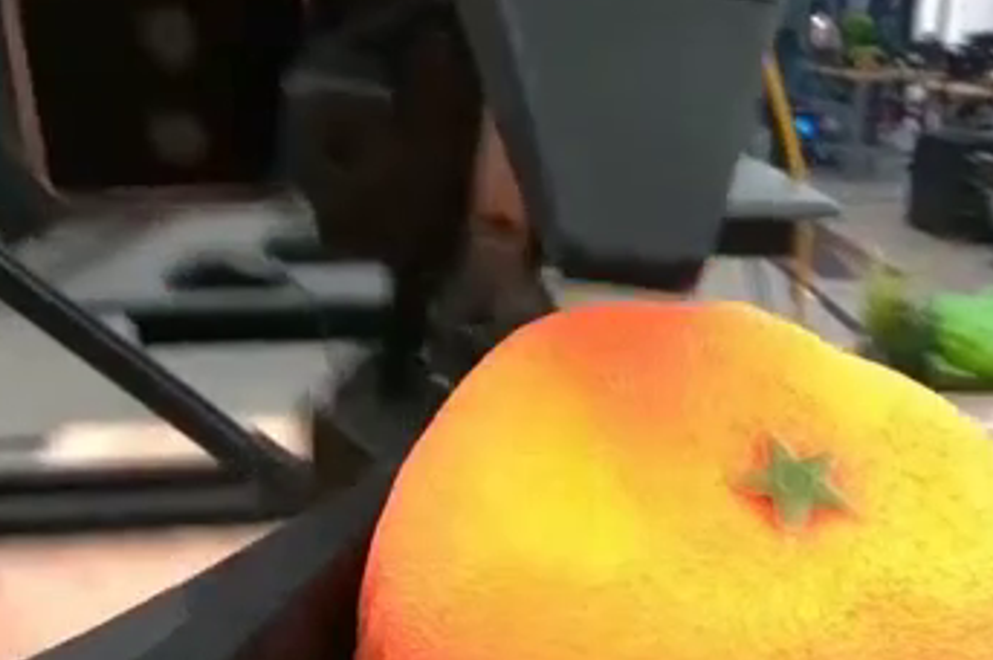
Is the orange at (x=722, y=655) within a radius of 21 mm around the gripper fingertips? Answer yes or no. No
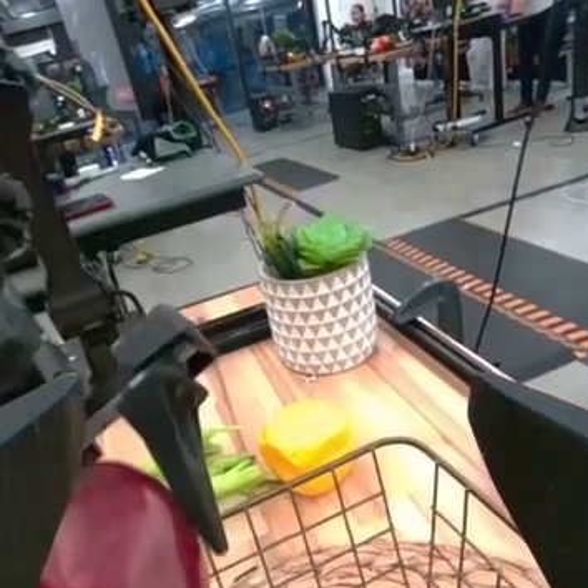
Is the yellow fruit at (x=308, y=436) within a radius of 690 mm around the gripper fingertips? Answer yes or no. Yes
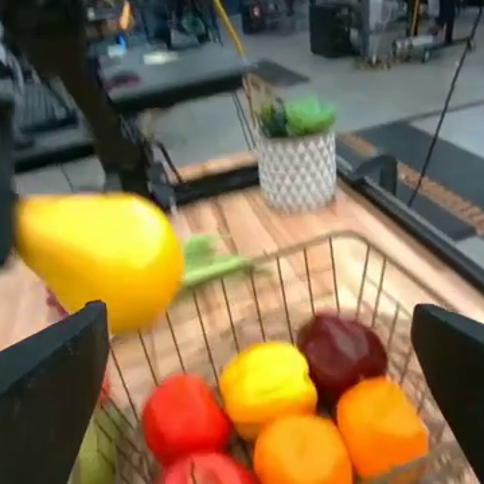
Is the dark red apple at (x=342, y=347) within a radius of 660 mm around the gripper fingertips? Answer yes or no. Yes
